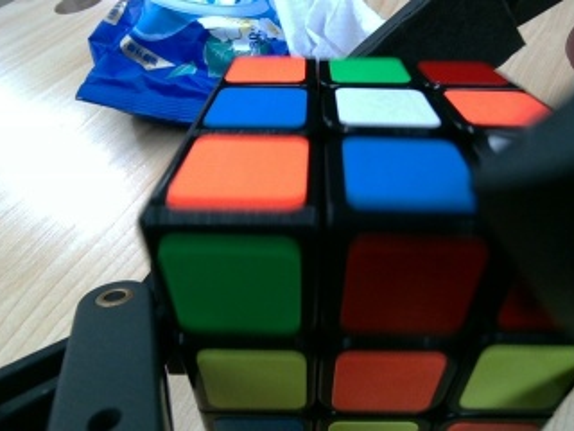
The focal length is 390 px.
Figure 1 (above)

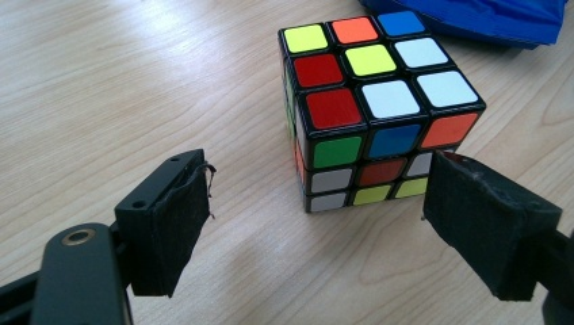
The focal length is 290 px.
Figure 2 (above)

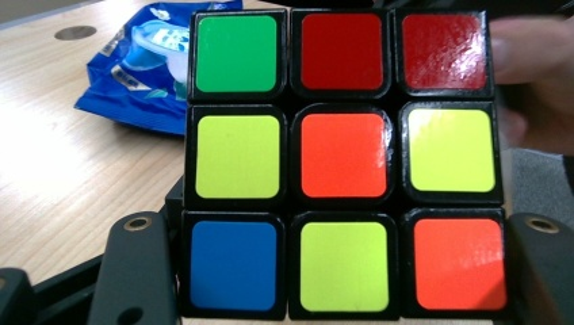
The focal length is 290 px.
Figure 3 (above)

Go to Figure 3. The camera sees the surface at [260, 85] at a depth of 71 mm.
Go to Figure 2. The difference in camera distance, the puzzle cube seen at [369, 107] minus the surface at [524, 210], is 21 mm.
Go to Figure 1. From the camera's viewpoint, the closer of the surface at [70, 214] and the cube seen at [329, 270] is the cube seen at [329, 270].
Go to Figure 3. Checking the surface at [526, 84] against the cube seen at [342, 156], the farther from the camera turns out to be the surface at [526, 84].
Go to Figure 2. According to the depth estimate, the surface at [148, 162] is 152 mm from the camera.
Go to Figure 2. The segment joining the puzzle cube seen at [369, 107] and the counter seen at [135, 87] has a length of 161 mm.
